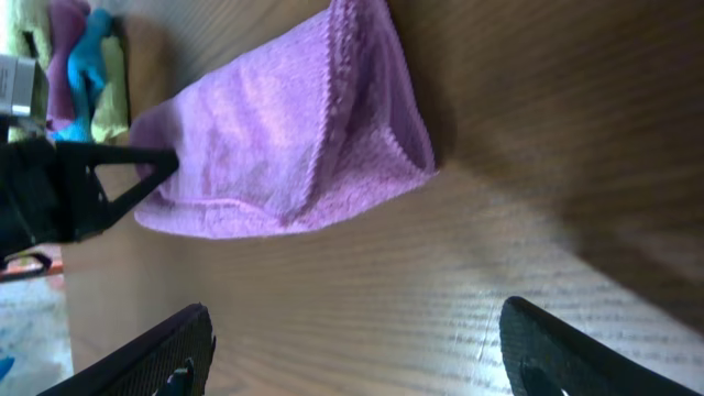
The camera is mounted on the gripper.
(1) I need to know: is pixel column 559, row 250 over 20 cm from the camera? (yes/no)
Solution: No.
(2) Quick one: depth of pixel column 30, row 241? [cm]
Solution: 23 cm, roughly.
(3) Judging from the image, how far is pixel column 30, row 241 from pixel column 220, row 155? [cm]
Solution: It comes to 13 cm.
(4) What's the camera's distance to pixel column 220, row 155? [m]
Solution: Estimated at 0.23 m.
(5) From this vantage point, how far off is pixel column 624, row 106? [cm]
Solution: Around 10 cm.
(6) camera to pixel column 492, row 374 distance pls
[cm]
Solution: 13 cm or so.
